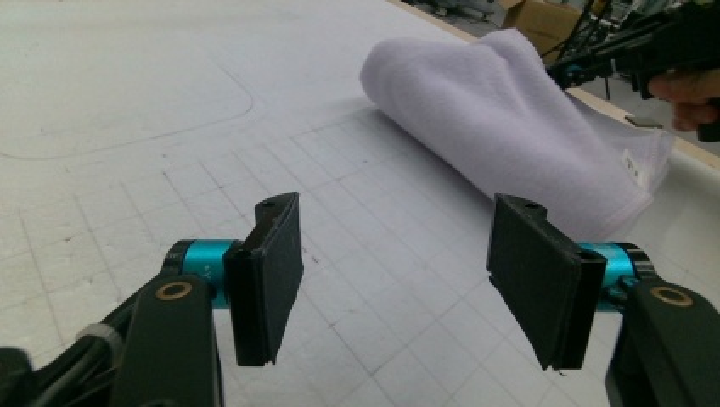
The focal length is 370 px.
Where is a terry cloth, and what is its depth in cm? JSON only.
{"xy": [471, 95], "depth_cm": 23.0}
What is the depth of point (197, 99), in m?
0.248
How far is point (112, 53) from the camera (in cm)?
27.0
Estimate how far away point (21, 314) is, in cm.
12.7
